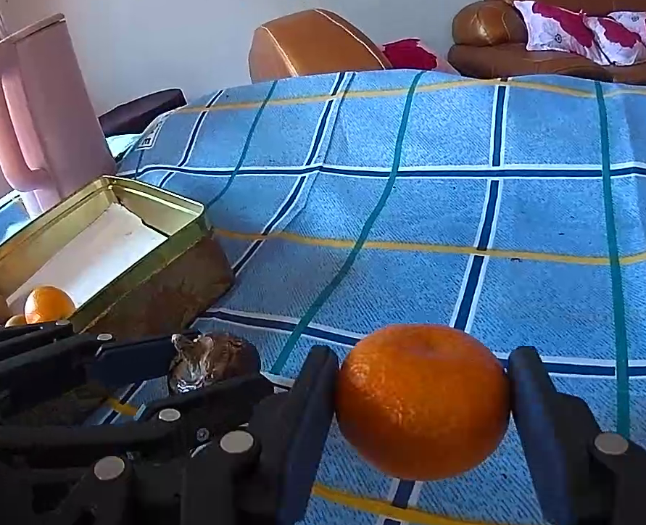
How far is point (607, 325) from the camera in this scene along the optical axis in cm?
17.7

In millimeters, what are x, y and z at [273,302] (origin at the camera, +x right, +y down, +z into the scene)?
(-29, 23, 254)

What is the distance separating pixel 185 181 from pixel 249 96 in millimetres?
109

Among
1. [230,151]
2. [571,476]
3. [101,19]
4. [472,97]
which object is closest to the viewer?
[571,476]

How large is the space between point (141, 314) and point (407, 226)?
0.17m

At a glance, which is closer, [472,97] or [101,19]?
[472,97]

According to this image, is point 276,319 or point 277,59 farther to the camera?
point 277,59

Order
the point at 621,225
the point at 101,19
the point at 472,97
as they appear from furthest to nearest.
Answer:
the point at 101,19
the point at 472,97
the point at 621,225

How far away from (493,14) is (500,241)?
2404mm

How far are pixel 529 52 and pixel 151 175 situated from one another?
204.9 centimetres

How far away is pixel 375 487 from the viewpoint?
152mm

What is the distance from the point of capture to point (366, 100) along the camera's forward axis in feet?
1.20

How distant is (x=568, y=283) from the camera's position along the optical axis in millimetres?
206

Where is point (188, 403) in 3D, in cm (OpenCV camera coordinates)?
(-4.6, 4.6, 13.7)

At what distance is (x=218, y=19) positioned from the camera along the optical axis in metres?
2.17

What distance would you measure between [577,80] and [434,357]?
0.30 meters

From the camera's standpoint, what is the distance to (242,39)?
2.26 metres

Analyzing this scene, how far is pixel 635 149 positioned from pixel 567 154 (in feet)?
0.17

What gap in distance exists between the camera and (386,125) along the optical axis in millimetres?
346

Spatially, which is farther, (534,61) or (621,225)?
(534,61)

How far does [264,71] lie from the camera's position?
1.51 meters

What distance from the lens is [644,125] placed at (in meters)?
0.24

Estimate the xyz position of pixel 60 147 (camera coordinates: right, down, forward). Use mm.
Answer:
(-311, -123, 438)
